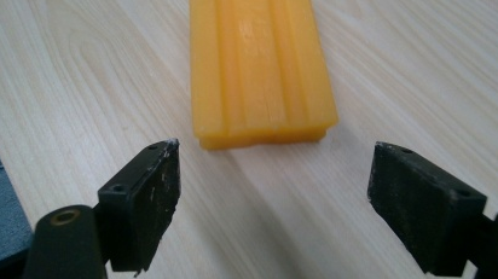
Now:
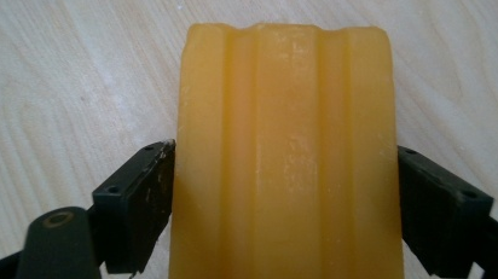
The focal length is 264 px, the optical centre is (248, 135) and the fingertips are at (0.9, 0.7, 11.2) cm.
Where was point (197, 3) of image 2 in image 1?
out of view
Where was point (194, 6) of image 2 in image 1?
out of view
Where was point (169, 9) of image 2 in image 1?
out of view
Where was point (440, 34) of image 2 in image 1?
out of view
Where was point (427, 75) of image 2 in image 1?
[337, 4]
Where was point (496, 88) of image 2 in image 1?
[381, 9]
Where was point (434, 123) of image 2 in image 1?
[347, 29]
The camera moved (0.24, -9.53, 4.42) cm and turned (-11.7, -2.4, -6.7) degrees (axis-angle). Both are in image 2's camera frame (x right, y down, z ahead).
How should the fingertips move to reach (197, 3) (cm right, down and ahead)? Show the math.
Match in image 1: out of view, so can't triangulate
Depth by eye ≈ 12.3 cm
Right of the camera = (x − centre x) × depth / focal length = (197 − 248) × 12.3 / 264 = -2.4 cm
Down from the camera = (y − centre y) × depth / focal length = (3 − 135) × 12.3 / 264 = -6.2 cm
Offset = (right, down, depth) − fingertips = (-2.4, -6.2, 12.3) − (0.9, 0.7, 11.2) = (-3.3, -6.9, 1.1) cm
Would the fingertips close on that exact spot? no
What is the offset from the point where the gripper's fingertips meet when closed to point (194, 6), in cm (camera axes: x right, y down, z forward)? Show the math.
Match in image 1: out of view, so can't triangulate
Depth by eye ≈ 12.3 cm
Right of the camera = (x − centre x) × depth / focal length = (194 − 248) × 12.3 / 264 = -2.5 cm
Down from the camera = (y − centre y) × depth / focal length = (6 − 135) × 12.3 / 264 = -6.0 cm
Offset = (right, down, depth) − fingertips = (-2.5, -6.0, 12.3) − (0.9, 0.7, 11.2) = (-3.4, -6.7, 1.1) cm
Would the fingertips close on that exact spot? no
